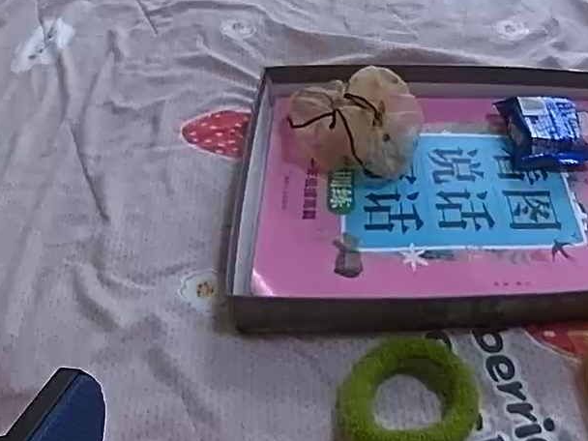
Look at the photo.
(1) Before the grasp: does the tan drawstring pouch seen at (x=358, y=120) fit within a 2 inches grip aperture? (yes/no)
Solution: no
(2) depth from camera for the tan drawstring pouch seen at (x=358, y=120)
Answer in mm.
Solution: It's 421 millimetres away.
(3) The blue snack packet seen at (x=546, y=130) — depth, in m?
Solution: Its depth is about 0.438 metres.
